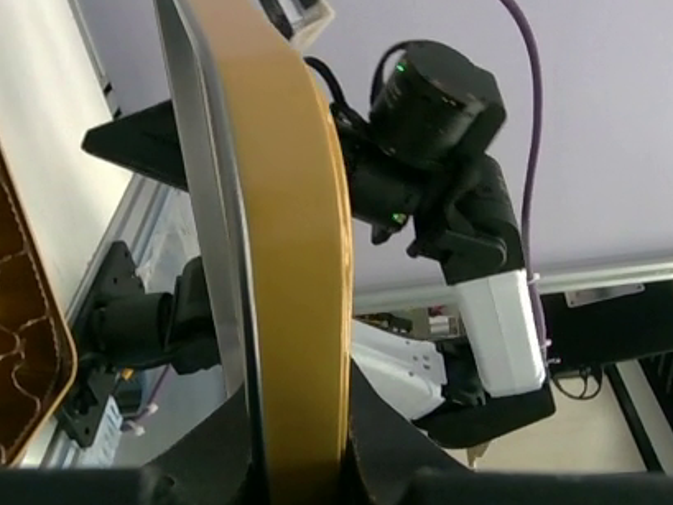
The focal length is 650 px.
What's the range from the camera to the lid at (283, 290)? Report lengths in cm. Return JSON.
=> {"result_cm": 7.1}
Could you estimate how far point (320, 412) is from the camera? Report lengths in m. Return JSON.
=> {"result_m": 0.077}
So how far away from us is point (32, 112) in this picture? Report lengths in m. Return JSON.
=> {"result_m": 0.502}
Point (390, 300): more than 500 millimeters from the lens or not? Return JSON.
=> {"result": true}
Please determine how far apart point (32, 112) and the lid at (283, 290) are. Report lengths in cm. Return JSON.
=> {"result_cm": 50.3}
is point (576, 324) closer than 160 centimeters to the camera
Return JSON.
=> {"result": true}
